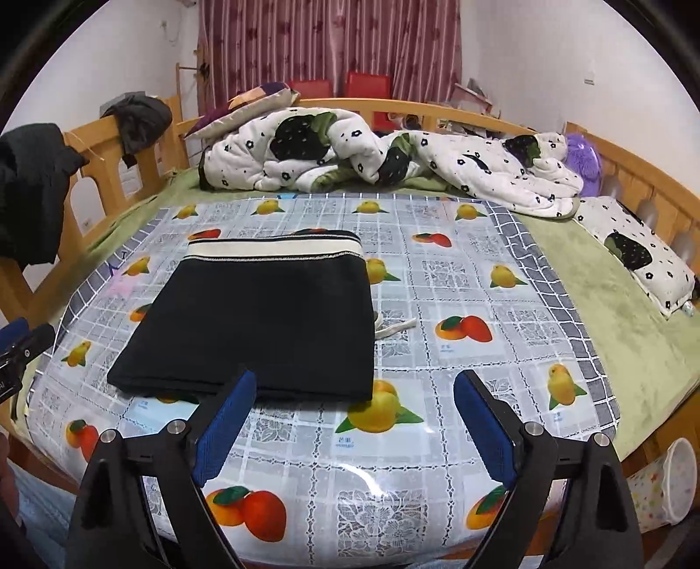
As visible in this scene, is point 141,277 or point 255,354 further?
point 141,277

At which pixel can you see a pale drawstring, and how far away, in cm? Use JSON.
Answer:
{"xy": [396, 328], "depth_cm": 34.5}

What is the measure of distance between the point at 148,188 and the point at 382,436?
118.5 cm

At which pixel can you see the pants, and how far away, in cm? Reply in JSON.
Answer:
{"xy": [263, 315], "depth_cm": 30.6}

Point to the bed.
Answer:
(613,315)

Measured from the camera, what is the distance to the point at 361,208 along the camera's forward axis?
613 mm

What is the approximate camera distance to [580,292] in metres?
0.417

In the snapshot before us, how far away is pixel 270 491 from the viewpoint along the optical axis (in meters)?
0.190

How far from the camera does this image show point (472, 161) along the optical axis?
28.03 inches

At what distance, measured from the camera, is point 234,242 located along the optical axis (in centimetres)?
40.3

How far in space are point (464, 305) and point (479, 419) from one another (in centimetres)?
33.1

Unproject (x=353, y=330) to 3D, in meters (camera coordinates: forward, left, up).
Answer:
(0.293, 0.002, -0.035)

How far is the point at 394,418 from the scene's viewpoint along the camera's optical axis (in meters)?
0.255

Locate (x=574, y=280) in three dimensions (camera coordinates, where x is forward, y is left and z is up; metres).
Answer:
(0.449, -0.483, 0.040)

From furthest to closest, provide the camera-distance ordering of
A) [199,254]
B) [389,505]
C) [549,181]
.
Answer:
[549,181] → [199,254] → [389,505]

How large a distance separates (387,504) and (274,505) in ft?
0.331

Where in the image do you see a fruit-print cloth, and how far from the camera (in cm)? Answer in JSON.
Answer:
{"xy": [460, 280], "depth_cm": 43.1}

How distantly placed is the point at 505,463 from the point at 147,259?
0.664 meters

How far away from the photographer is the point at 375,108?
90.7cm

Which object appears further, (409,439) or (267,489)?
(409,439)

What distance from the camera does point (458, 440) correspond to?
0.230m
